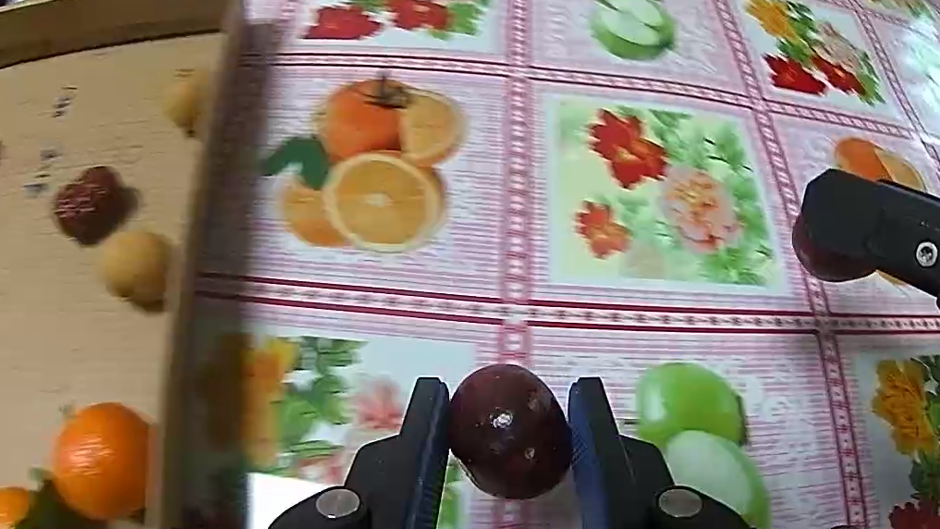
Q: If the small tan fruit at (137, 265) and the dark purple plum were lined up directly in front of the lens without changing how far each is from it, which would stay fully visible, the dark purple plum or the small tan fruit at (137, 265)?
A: The dark purple plum
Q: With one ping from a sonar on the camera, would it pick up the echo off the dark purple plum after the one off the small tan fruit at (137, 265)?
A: No
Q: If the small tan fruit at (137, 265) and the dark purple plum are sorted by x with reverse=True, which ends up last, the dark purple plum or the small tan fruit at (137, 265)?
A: The small tan fruit
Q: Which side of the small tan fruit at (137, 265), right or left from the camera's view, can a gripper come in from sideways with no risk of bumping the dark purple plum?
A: Left
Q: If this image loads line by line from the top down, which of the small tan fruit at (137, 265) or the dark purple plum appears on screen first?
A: The small tan fruit
